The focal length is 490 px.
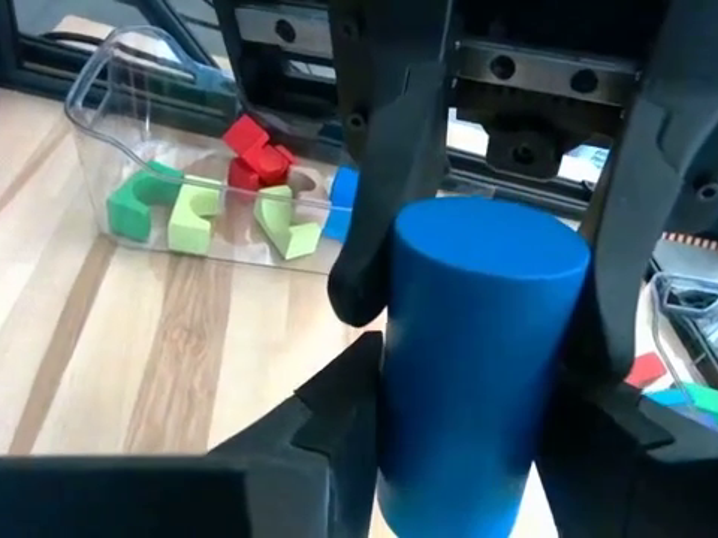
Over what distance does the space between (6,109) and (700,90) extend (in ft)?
1.775

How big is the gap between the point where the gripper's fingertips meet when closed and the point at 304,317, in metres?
0.299

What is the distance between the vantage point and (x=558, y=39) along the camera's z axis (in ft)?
0.377

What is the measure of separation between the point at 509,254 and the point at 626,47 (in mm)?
77

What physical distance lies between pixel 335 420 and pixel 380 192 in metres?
0.040

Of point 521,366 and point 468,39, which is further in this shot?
point 468,39

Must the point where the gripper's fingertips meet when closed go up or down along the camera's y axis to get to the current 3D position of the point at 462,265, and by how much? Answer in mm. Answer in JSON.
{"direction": "up", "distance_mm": 19}

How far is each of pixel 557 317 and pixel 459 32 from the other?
0.264ft

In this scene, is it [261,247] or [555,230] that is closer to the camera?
[555,230]

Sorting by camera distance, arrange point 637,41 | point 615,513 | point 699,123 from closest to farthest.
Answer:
point 615,513, point 699,123, point 637,41

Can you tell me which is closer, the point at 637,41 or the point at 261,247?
the point at 637,41

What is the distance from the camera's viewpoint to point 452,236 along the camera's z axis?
0.074 m

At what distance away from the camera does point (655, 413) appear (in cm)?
6.5

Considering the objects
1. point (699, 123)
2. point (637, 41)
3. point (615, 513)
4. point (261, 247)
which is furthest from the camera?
point (261, 247)

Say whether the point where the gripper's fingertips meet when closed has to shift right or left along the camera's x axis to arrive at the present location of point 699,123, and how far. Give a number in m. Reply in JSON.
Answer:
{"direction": "right", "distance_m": 0.039}

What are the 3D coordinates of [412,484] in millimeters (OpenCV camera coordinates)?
(9, 38, 85)

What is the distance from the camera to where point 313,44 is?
5.47 inches

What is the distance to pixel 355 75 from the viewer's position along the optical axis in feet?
0.404

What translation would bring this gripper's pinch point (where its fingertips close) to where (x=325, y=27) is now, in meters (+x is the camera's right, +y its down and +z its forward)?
(-0.031, -0.084, 0.026)

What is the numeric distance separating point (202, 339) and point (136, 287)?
6.5cm

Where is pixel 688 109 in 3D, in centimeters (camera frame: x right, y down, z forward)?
(6.1, -2.9, 8.3)

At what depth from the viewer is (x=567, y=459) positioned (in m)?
0.075

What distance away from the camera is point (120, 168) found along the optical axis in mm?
364

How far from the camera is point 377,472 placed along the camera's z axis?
9.5 centimetres

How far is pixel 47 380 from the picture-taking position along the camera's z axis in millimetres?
311

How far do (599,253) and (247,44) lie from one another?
0.120 meters

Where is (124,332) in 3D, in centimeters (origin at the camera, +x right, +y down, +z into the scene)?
(-15.7, 4.3, 34.7)
